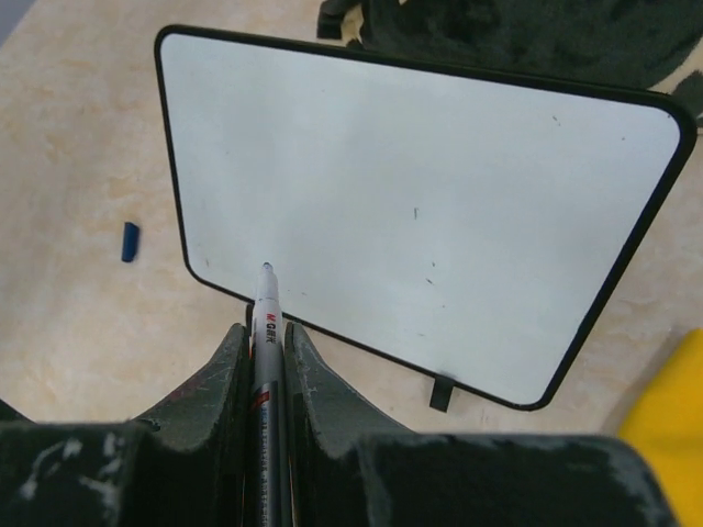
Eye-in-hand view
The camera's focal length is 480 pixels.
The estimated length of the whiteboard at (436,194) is 29.6 cm.
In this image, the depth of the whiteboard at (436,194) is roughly 26.7 cm.
